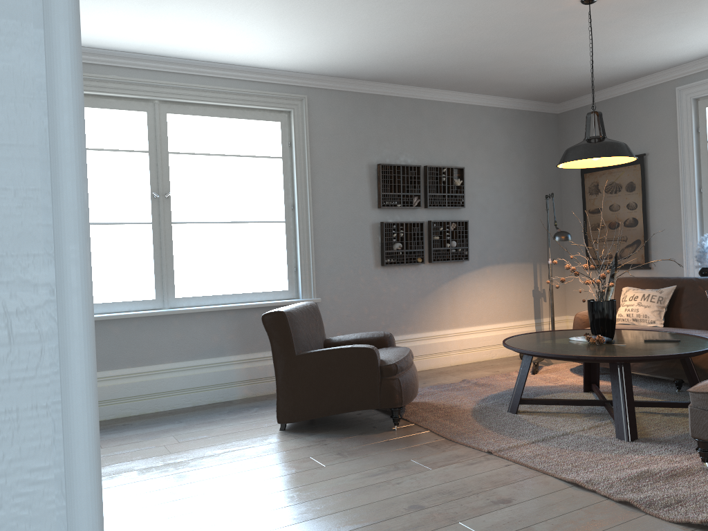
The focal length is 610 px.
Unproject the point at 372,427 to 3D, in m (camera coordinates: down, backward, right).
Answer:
(1.08, -4.00, 0.12)

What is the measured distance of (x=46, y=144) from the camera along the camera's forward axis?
8.2 inches

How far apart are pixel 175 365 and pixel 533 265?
3957 millimetres

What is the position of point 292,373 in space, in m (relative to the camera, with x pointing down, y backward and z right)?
(0.72, -3.96, -0.40)

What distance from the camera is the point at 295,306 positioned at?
4258mm

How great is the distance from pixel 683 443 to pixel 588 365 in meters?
1.25

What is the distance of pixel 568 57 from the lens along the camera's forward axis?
5234mm

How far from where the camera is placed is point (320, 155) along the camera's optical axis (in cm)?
548

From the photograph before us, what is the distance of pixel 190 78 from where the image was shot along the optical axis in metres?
4.93

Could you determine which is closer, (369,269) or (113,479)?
(113,479)

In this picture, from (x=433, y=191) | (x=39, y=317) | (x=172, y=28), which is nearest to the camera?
(x=39, y=317)

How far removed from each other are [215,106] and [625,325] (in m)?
3.87

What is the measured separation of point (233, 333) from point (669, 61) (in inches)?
177

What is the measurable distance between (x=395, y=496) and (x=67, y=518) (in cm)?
282

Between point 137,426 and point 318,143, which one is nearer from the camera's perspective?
point 137,426

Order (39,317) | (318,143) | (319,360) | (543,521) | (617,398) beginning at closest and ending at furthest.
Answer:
(39,317) → (543,521) → (617,398) → (319,360) → (318,143)

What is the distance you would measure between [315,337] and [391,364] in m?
0.72

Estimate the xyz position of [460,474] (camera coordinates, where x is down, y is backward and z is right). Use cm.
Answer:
(107, -307, 53)

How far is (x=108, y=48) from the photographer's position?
453 cm

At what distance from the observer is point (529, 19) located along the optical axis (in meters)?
4.34

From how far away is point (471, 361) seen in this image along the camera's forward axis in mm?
6224

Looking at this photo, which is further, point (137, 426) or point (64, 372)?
point (137, 426)

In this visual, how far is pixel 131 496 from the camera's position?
9.75 ft
